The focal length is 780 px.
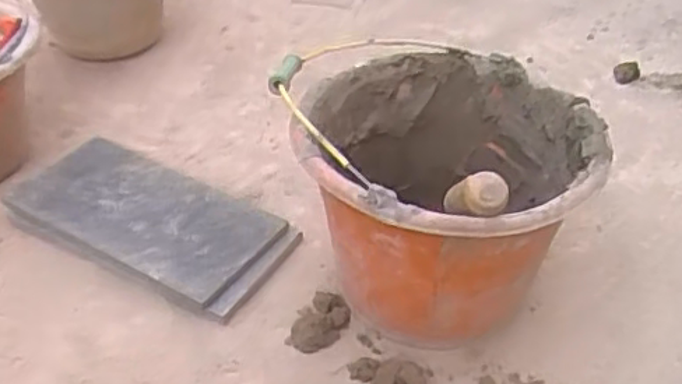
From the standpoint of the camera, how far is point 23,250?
865 mm

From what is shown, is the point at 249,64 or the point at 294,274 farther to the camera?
the point at 249,64

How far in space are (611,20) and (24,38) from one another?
0.904 meters

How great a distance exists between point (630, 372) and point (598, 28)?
27.81 inches

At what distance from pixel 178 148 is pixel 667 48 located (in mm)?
770

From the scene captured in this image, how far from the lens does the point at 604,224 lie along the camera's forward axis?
0.901m

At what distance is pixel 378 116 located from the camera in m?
0.842

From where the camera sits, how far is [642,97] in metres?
1.125

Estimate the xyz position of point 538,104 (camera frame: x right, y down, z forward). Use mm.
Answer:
(198, -88, 785)

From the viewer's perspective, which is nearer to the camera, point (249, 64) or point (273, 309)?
point (273, 309)

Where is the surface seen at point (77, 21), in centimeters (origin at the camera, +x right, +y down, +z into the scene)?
(-40.5, -26.2, 120.1)

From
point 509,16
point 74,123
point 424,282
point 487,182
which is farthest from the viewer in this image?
point 509,16

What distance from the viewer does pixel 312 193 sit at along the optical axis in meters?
0.962

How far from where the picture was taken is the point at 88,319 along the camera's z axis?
0.791 m

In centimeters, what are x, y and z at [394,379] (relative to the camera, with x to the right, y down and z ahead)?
(5.0, 17.3, 72.0)

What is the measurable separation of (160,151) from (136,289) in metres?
0.265

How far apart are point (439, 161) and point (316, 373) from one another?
272mm

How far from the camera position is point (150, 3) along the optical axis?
1174mm

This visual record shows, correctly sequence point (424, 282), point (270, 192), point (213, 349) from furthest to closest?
point (270, 192), point (213, 349), point (424, 282)

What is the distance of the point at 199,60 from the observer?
1.242 m

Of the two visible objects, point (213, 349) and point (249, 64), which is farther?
point (249, 64)

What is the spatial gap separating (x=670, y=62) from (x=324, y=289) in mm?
704

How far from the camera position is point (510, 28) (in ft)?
4.269
